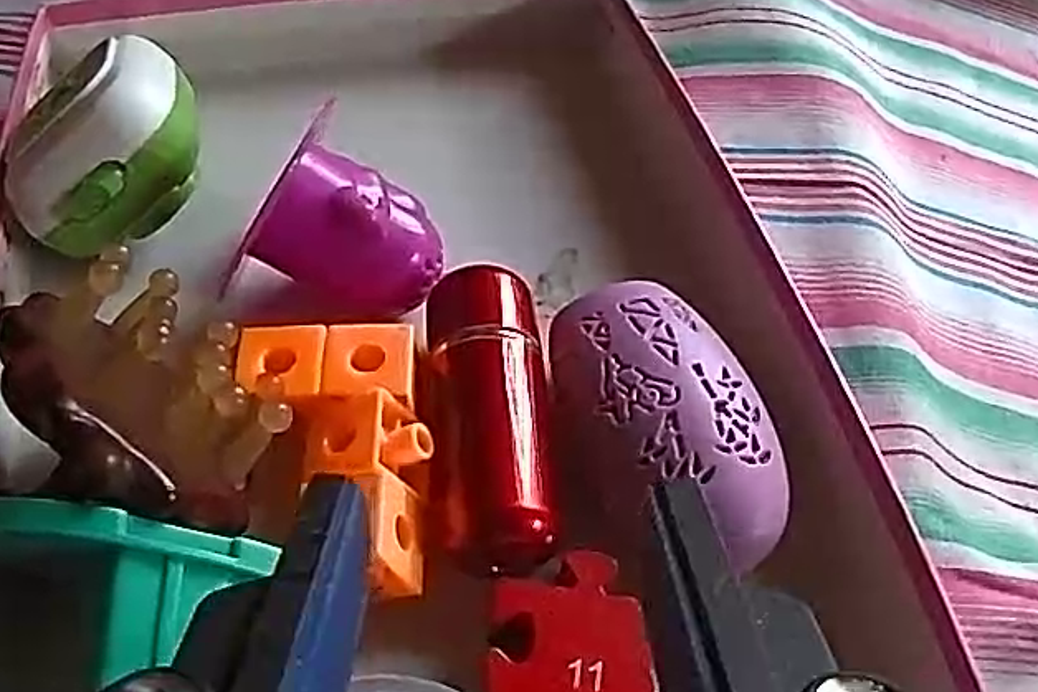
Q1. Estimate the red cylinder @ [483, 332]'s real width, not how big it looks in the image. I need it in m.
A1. 0.024

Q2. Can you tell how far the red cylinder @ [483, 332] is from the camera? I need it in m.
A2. 0.222

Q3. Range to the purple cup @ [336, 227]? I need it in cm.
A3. 22.9

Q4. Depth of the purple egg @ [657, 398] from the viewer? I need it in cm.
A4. 20.8

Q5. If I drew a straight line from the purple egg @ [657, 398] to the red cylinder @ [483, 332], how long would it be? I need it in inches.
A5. 1.6

